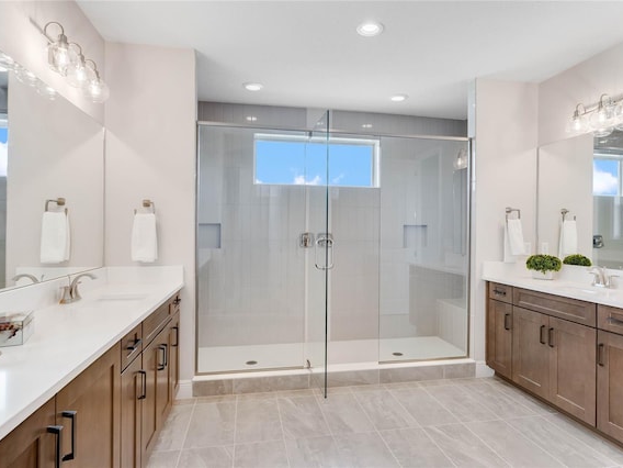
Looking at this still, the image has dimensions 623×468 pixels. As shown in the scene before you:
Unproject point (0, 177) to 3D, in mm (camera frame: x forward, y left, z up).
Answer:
(1663, 1364, 248)

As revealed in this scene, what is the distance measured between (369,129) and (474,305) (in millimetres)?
2273

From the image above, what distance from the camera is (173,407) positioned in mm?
2692

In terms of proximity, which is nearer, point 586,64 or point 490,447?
point 490,447

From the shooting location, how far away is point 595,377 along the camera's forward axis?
2.19m

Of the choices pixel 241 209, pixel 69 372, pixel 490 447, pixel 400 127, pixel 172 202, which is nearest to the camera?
pixel 69 372

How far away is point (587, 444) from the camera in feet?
7.09

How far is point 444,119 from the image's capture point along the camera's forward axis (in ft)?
14.6

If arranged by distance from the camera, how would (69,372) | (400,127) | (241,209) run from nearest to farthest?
(69,372), (241,209), (400,127)

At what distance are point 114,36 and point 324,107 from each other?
207 centimetres

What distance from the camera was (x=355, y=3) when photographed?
7.28 ft

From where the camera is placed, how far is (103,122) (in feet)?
8.93

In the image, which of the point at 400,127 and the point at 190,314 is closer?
the point at 190,314

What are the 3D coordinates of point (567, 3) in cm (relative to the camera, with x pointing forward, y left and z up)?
(216, -153, 137)

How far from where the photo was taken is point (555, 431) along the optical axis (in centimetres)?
231

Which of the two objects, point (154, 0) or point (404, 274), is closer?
point (154, 0)

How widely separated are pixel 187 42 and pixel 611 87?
3.12 metres

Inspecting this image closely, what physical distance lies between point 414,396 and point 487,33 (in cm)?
268

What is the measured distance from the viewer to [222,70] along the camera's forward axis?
3169mm

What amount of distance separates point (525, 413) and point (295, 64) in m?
3.13

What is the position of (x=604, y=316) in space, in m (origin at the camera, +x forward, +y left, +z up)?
(2.13, -1.73, -0.49)

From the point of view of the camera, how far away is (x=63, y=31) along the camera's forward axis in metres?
2.08

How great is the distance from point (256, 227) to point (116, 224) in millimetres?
1145
